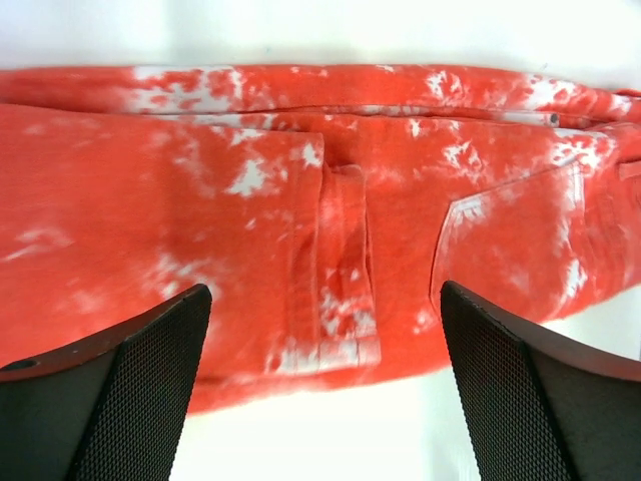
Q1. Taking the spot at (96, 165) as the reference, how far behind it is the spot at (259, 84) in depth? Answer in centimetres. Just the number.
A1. 4.4

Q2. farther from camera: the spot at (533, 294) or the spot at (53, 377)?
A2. spot at (533, 294)

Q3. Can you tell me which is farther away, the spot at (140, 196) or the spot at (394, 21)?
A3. spot at (394, 21)

